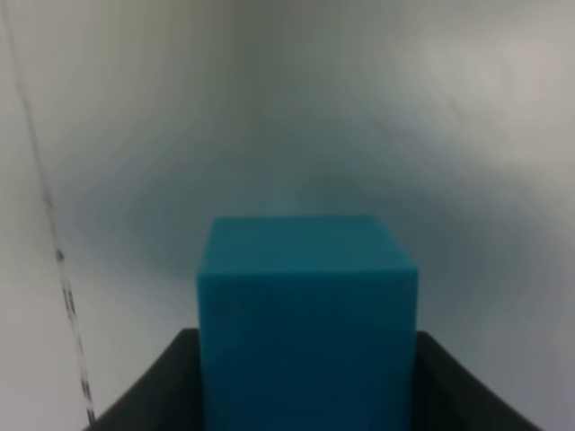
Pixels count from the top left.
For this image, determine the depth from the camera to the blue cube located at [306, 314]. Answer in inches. 4.0
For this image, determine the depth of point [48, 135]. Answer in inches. 6.7
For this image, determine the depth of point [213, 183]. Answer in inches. 6.6
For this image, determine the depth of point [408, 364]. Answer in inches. 4.1
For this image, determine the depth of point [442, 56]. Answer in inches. 5.7
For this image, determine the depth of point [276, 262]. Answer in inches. 4.2
